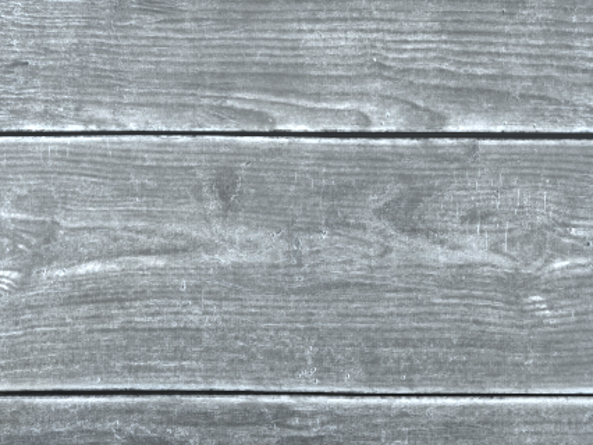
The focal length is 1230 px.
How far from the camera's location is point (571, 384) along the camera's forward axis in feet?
2.77

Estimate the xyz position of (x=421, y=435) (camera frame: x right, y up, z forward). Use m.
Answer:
(0.08, -0.14, 0.84)

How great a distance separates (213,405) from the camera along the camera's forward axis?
84 cm

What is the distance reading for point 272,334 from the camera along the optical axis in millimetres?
842

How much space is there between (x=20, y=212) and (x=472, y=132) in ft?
1.03

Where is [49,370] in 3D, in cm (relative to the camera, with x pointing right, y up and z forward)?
(-17, -10, 84)

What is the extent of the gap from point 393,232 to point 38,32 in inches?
11.0

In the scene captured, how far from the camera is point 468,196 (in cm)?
84

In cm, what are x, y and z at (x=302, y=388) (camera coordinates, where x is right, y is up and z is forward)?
(0, -11, 84)

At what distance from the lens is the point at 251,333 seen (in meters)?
0.84

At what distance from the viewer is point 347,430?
844 mm

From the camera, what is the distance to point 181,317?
841mm

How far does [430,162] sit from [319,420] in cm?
19

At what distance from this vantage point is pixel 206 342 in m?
0.84

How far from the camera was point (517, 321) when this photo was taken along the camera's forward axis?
842 millimetres

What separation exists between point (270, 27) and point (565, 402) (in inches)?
12.6

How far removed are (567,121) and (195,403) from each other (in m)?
0.31

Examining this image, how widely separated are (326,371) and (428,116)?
0.61 ft
